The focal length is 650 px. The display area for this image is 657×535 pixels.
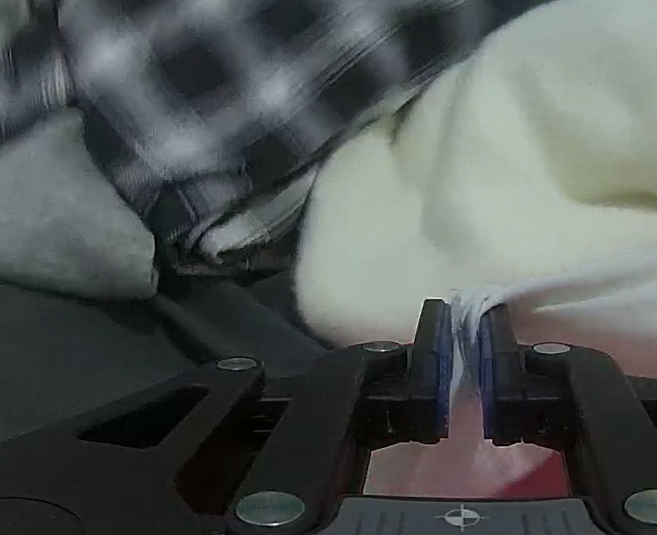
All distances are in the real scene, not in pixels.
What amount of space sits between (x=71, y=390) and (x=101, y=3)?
18.4 centimetres

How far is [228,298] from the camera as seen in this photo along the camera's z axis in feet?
0.880

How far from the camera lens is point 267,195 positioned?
28.9 cm

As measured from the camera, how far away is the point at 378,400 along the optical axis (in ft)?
0.301

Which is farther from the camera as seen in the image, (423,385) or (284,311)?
(284,311)

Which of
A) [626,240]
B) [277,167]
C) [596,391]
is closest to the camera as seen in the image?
[596,391]

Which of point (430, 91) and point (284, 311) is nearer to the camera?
point (284, 311)

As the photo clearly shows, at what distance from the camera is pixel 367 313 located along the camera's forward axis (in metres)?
0.264

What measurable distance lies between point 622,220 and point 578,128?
4.7cm

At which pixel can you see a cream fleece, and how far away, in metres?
(622,112), 0.258 metres

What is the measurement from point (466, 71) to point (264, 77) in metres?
0.106

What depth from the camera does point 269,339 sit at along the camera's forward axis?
26.2 centimetres

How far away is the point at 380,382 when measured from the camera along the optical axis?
97mm

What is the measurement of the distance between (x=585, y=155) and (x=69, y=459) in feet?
0.818

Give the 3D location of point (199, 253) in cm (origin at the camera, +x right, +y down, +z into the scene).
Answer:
(-5.3, -0.5, 26.5)

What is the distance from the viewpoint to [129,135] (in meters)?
0.263

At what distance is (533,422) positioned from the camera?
0.300 feet

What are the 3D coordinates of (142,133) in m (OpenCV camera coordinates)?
(-0.079, -0.053, 0.264)
